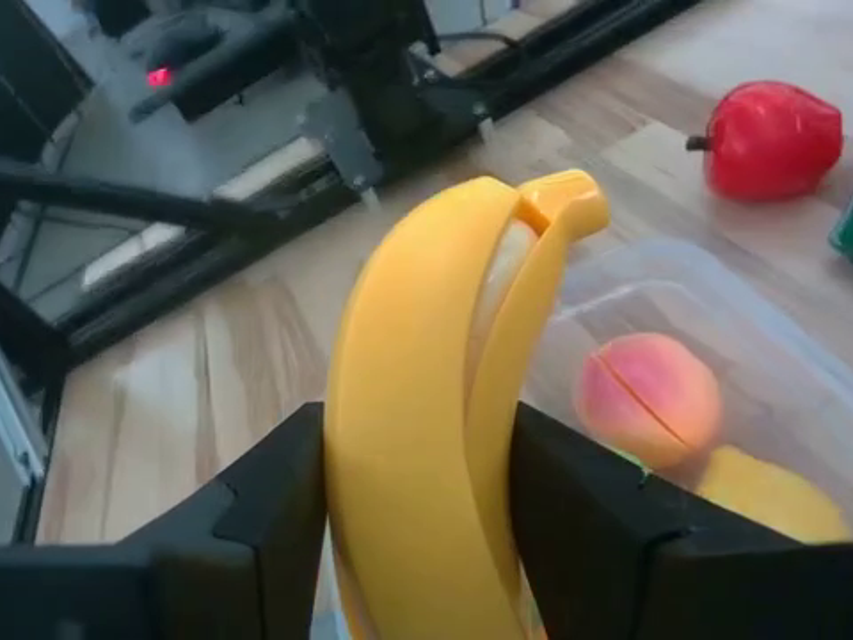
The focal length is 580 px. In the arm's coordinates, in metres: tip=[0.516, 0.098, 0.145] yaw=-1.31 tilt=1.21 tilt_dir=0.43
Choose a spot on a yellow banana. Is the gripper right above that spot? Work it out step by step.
Yellow banana: at (436, 409)
Spot straight below the gripper: (413, 421)
Gap right in the picture ≈ 0.010 m
Gap up in the picture ≈ -0.016 m (measured parallel to the ground, though from here the point appears above the landing spot)
Picture right, in the arm's axes = (cos(yaw), sin(yaw)) = (cos(-1.31), sin(-1.31)) = (0.258, -0.966)
Picture up, in the arm's axes = (-sin(yaw), cos(yaw)) = (0.966, 0.258)
Move = gap right · picture right + gap up · picture up = 0.010 · (0.258, -0.966) + (-0.016) · (0.966, 0.258) = (-0.013, -0.014) m
Goal = tip + move = (0.516, 0.098) + (-0.013, -0.014) = (0.503, 0.084) m
Length of the move = √((-0.013)² + (-0.014)²) = 0.019 m
Lined up (within 0.02 m)? 0.019 < 0.02, so yes
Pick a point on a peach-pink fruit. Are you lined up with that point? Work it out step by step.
Peach-pink fruit: at (644, 400)
Spot straight below the gripper: (413, 421)
Gap right in the picture ≈ 0.055 m
Gap up in the picture ≈ 0.068 m
Picture right, in the arm's axes = (cos(yaw), sin(yaw)) = (cos(-1.31), sin(-1.31)) = (0.258, -0.966)
Picture up, in the arm's axes = (-sin(yaw), cos(yaw)) = (0.966, 0.258)
Move = gap right · picture right + gap up · picture up = 0.055 · (0.258, -0.966) + 0.068 · (0.966, 0.258) = (0.080, -0.036) m
Goal = tip + move = (0.516, 0.098) + (0.080, -0.036) = (0.596, 0.062) m
Length of the move = √(0.080² + (-0.036)²) = 0.088 m
Lined up (within 0.02 m)? 0.088 ≥ 0.02, so no
